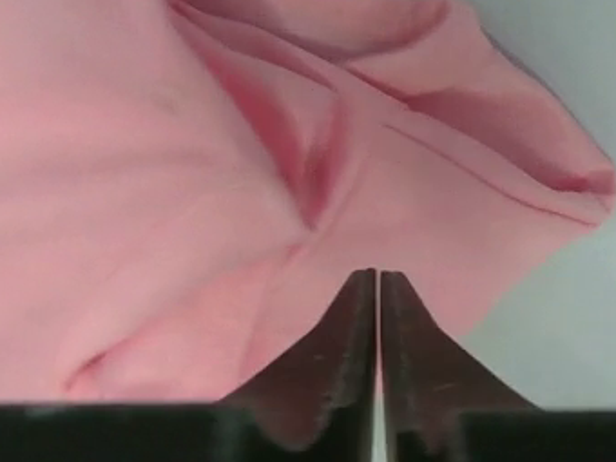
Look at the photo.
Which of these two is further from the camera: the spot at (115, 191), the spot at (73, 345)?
spot at (73, 345)

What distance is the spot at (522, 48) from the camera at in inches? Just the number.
6

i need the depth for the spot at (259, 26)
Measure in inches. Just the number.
8

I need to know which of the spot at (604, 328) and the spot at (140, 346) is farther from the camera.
spot at (140, 346)

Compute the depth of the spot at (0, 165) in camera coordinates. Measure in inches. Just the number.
10

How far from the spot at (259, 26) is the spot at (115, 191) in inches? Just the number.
3

